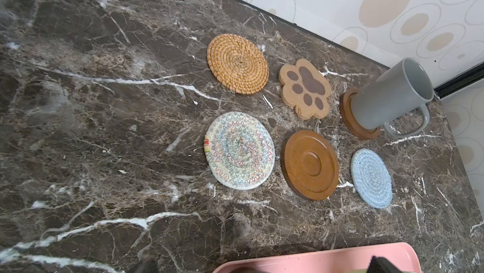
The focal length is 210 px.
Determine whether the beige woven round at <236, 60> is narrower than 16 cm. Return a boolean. true
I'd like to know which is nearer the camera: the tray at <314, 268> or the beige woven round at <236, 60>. tray
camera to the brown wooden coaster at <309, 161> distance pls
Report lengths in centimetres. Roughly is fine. 35
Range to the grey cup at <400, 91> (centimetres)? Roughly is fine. 35
